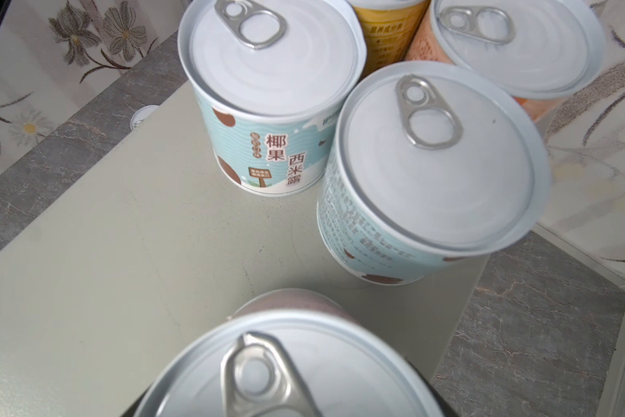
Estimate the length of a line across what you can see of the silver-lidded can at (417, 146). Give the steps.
Physical size ≈ 7.3 cm
Edges: (388, 66), (458, 259)
Size in the image = √((458 - 388)² + (259 - 66)²) = 205 px
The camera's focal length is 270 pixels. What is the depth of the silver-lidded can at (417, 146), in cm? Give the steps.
Depth = focal length × physical size / size in the image = 270 × 7.3 / 205 = 9.6 cm
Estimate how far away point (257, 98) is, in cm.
10.0
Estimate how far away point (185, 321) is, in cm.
13.1
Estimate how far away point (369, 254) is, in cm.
10.8
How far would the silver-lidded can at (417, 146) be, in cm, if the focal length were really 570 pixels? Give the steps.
Depth = focal length × physical size / size in the image = 570 × 7.3 / 205 = 20.3 cm
